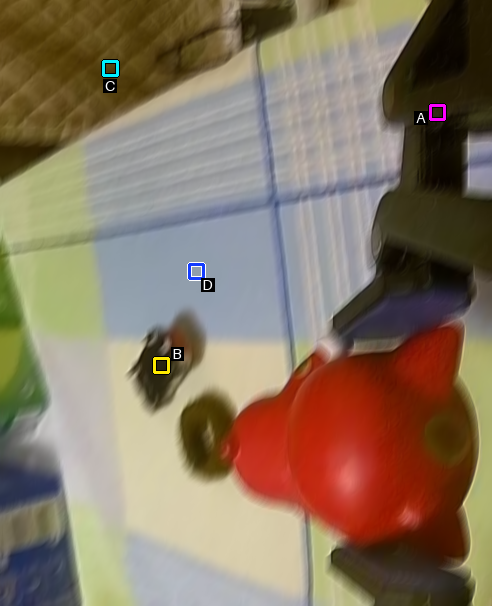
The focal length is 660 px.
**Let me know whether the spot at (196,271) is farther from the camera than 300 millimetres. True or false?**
True.

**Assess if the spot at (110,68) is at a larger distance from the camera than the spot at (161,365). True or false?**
True.

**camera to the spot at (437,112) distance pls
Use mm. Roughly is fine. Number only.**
82

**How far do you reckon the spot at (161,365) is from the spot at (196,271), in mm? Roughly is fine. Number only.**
61

